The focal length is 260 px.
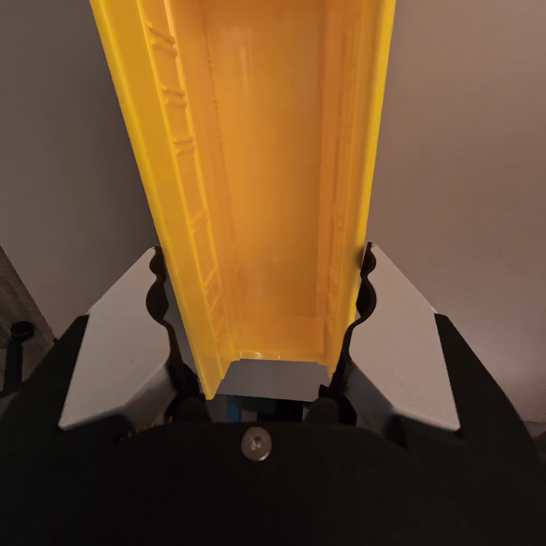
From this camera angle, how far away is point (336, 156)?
151mm

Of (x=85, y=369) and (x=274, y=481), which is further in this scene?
(x=85, y=369)

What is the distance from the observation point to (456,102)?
197 mm

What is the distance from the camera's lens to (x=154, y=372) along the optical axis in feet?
0.22

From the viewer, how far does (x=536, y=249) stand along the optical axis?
250 mm

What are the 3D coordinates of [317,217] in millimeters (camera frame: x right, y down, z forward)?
(36, -47, 215)

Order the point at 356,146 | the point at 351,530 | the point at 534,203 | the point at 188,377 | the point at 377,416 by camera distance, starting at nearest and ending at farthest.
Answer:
the point at 351,530
the point at 377,416
the point at 356,146
the point at 534,203
the point at 188,377

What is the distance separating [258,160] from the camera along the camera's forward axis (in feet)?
0.65

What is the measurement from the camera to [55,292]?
13.13 inches

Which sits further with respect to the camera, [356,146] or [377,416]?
[356,146]

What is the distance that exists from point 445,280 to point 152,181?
287 millimetres

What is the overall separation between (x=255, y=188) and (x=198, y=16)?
10.9cm

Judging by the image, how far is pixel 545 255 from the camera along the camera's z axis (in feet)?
0.83

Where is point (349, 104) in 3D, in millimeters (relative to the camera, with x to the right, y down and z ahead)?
(36, -81, 122)

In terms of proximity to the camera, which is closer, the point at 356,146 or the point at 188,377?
the point at 356,146

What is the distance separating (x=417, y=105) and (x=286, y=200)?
123 millimetres

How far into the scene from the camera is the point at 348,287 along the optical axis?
0.484 ft

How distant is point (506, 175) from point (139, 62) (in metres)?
0.28

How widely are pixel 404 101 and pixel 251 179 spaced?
0.13 metres

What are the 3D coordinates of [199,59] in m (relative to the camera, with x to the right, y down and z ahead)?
(-0.046, -0.133, 0.153)

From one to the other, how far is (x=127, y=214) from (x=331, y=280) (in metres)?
0.23

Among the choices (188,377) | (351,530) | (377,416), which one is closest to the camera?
(351,530)

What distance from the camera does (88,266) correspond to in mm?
306
